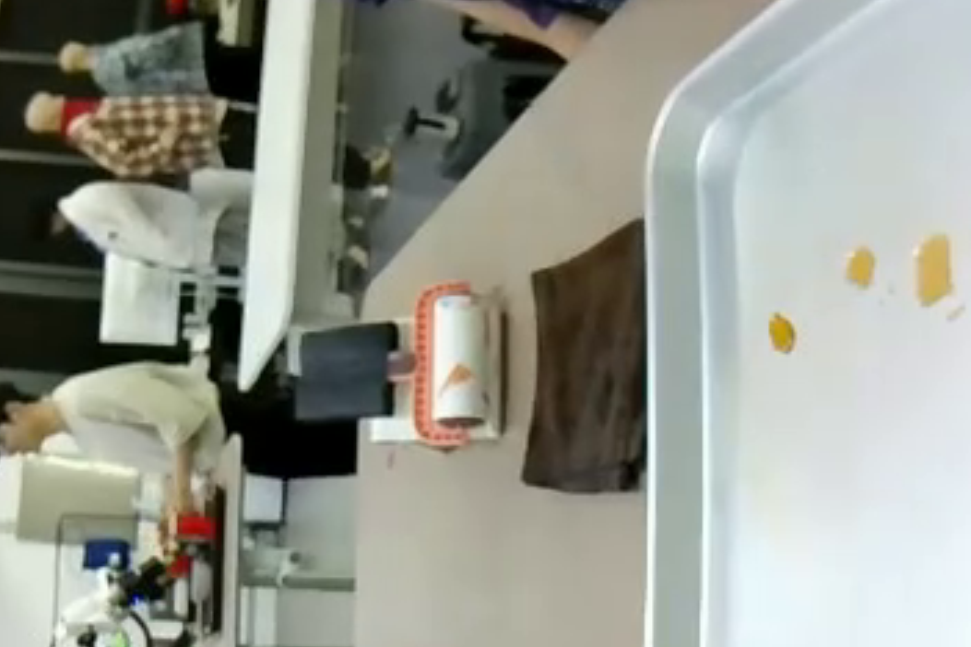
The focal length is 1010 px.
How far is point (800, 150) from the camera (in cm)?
46.0
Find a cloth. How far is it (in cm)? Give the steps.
Pixel: (590, 402)
Endpoints: (585, 252), (585, 490)
Size in the image = 490 - 252 = 238 px
True size ≈ 16.7 cm
Depth = focal length × true size / size in the image = 1010 × 16.7 / 238 = 70.9 cm
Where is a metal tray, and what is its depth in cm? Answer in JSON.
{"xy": [897, 479], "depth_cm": 38.9}
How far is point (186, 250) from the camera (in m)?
4.99
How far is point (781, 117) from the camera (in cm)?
47.6
